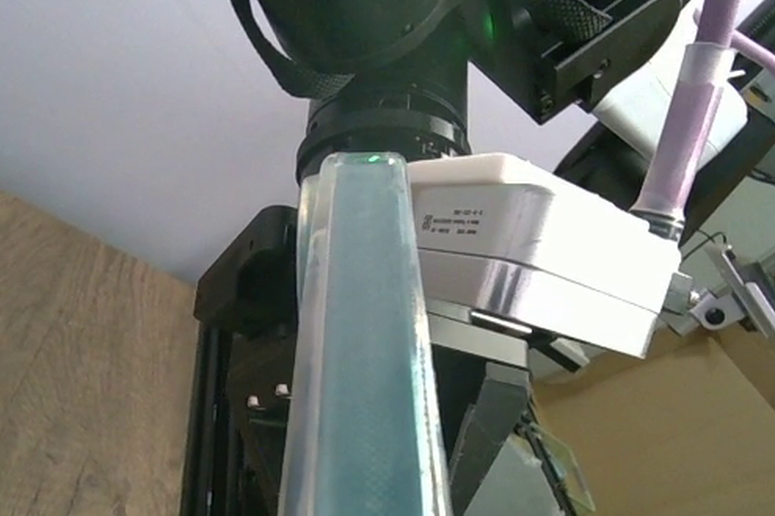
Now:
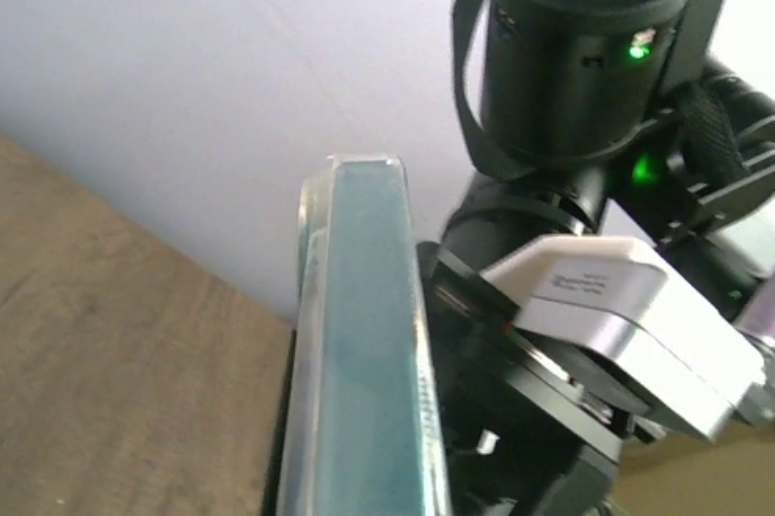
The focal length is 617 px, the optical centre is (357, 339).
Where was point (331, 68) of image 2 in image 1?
[212, 8]
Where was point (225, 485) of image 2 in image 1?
[140, 469]
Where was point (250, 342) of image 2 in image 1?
[157, 314]
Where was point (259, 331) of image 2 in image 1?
[166, 301]
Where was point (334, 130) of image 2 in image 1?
[224, 78]
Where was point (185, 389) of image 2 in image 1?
[87, 372]
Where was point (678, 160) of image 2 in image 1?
moved
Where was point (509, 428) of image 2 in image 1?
hidden
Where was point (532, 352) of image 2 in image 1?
hidden
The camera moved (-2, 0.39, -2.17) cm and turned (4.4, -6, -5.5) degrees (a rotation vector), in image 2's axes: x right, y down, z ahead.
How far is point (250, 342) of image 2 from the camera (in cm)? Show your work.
Same point in image 1: (157, 314)
Lens distortion: small
With the camera's turn undone = (157, 314) rotated by (-4.4, 6, 5.5) degrees = (227, 346)
Shift in x = 227 - 250 = -23 px
Pixels from centre = 227 - 357 = -130 px
Depth = (focal length * move right - pixels from centre * move ahead) / shift = (617 * (-2) - (-130) * (-2.17)) / (-23) = (-1234 - 282.1) / (-23) = -1516.1 / (-23) = 65.9 cm
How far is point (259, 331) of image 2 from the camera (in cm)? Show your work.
Same point in image 1: (166, 301)
Lens distortion: small
With the camera's turn undone = (166, 301) rotated by (-4.4, 6, 5.5) degrees = (237, 334)
Shift in x = 237 - 259 = -22 px
Pixels from centre = 237 - 357 = -120 px
Depth = (focal length * move right - pixels from centre * move ahead) / shift = (617 * (-2) - (-120) * (-2.17)) / (-22) = (-1234 - 260.4) / (-22) = -1494.4 / (-22) = 67.9 cm
